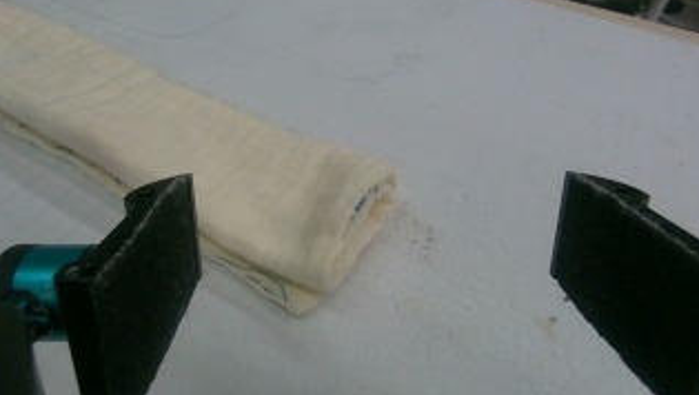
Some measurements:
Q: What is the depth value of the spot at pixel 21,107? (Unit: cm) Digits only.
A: 21.9
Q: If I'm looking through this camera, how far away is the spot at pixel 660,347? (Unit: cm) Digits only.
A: 7.8
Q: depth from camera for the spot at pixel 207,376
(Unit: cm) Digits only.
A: 16.3
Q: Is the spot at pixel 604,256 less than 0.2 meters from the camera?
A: yes
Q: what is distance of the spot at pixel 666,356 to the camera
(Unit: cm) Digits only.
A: 7.7
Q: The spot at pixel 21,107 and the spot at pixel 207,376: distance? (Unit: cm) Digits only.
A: 16.0
